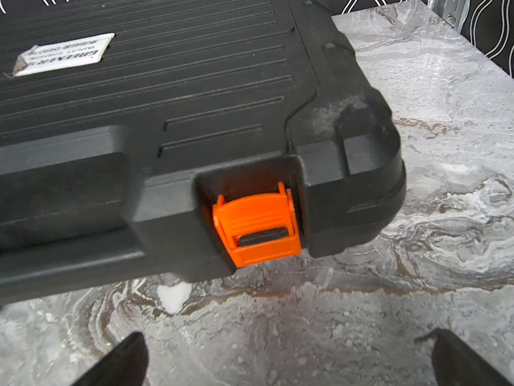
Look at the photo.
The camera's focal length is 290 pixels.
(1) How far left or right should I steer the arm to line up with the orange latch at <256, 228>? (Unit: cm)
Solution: 2cm left
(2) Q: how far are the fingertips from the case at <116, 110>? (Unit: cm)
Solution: 14cm
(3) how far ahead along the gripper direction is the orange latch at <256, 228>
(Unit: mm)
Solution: 51mm
